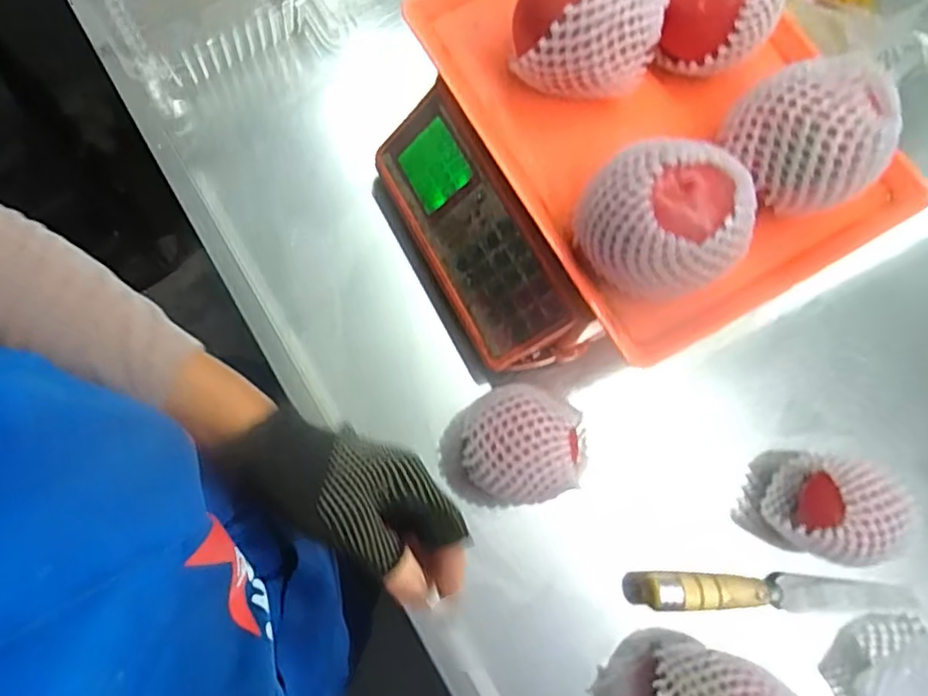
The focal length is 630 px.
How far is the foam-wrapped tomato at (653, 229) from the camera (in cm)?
37.3
